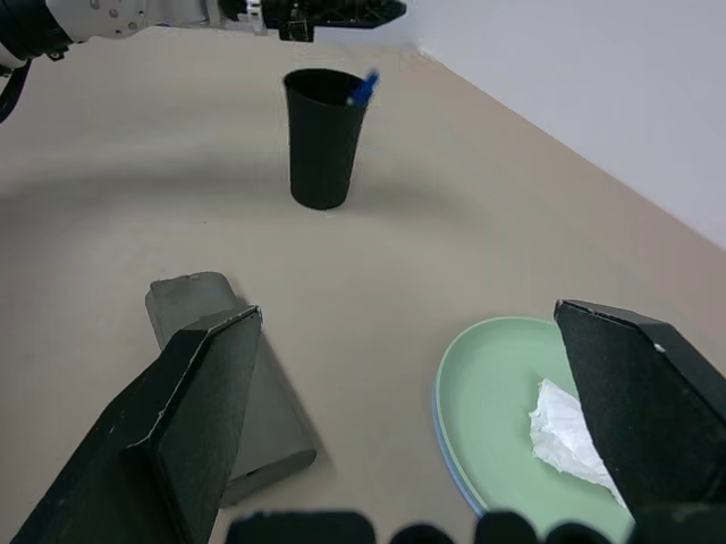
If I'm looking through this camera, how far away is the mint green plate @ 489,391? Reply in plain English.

The camera is separated from the mint green plate @ 489,391 by 12.0 inches.

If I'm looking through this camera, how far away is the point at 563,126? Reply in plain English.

The camera is separated from the point at 563,126 by 28.1 inches.

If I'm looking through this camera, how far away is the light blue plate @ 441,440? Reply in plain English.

The camera is separated from the light blue plate @ 441,440 by 10.8 inches.

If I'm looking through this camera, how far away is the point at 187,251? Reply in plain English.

The camera is separated from the point at 187,251 by 14.7 inches.

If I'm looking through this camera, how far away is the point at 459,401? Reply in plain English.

The camera is separated from the point at 459,401 by 11.6 inches.

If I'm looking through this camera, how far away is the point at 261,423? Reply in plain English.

The camera is separated from the point at 261,423 by 9.9 inches.

